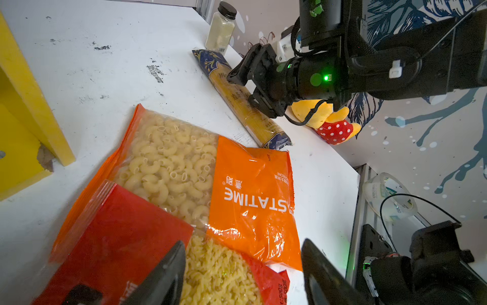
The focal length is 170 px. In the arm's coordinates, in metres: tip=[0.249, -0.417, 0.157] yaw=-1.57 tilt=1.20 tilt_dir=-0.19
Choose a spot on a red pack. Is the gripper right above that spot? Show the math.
Red pack: pixel (131, 234)
Where the gripper would land: (198, 267)
Gap right in the picture ≈ -0.065 m
Gap up in the picture ≈ 0.021 m
Picture right, in the arm's axes = (cos(yaw), sin(yaw)) = (cos(-1.57), sin(-1.57)) = (0.001, -1.000)
Picture up, in the arm's axes = (-sin(yaw), cos(yaw)) = (1.000, 0.001)
Move = gap right × picture right + gap up × picture up = -0.065 × (0.001, -1.000) + 0.021 × (1.000, 0.001) = (0.021, 0.065) m
Goal = tip + move = (0.249, -0.417) + (0.021, 0.065) = (0.270, -0.352) m
Length of the move = √(0.021² + 0.065²) = 0.068 m
Lined up (within 0.02 m)? 0.068 ≥ 0.02, so no
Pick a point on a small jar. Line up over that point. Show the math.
Small jar: pixel (222, 27)
Where the gripper would land: (198, 267)
Gap right in the picture ≈ -0.027 m (as if seen from straight overhead; perspective puts the point's pixel right of the landing spot)
Gap up in the picture ≈ 0.434 m
Picture right, in the arm's axes = (cos(yaw), sin(yaw)) = (cos(-1.57), sin(-1.57)) = (0.001, -1.000)
Picture up, in the arm's axes = (-sin(yaw), cos(yaw)) = (1.000, 0.001)
Move = gap right × picture right + gap up × picture up = -0.027 × (0.001, -1.000) + 0.434 × (1.000, 0.001) = (0.434, 0.027) m
Goal = tip + move = (0.249, -0.417) + (0.434, 0.027) = (0.683, -0.390) m
Length of the move = √(0.434² + 0.027²) = 0.435 m
Lined up already (within 0.02 m)? 0.435 ≥ 0.02, so no
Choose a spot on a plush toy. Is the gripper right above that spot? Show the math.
Plush toy: pixel (335, 130)
Where the gripper would land: (198, 267)
Gap right in the picture ≈ 0.311 m
Gap up in the picture ≈ 0.294 m
Picture right, in the arm's axes = (cos(yaw), sin(yaw)) = (cos(-1.57), sin(-1.57)) = (0.001, -1.000)
Picture up, in the arm's axes = (-sin(yaw), cos(yaw)) = (1.000, 0.001)
Move = gap right × picture right + gap up × picture up = 0.311 × (0.001, -1.000) + 0.294 × (1.000, 0.001) = (0.294, -0.311) m
Goal = tip + move = (0.249, -0.417) + (0.294, -0.311) = (0.543, -0.728) m
Length of the move = √(0.294² + (-0.311)²) = 0.428 m
Lined up (within 0.02 m)? 0.428 ≥ 0.02, so no
